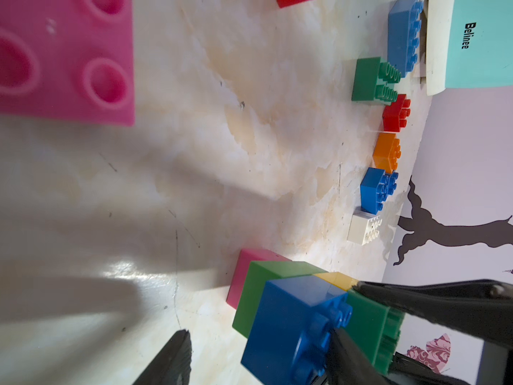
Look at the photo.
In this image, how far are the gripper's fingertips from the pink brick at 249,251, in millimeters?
50
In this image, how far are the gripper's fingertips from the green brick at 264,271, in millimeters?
30
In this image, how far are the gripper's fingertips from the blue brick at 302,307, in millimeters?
26
